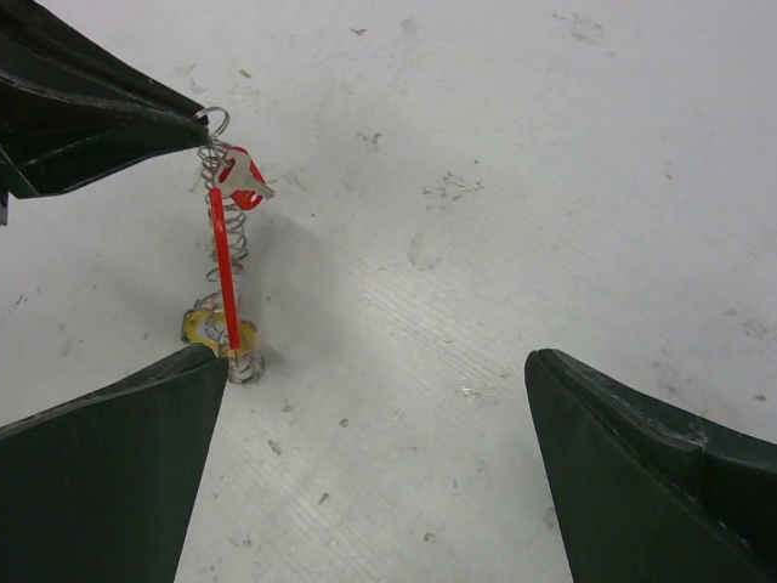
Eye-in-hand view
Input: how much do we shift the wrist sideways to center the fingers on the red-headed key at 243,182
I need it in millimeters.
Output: 74 millimetres to the left.
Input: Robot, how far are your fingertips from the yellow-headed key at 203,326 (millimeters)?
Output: 231 millimetres.
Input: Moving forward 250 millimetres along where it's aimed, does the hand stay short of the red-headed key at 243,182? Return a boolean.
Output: False
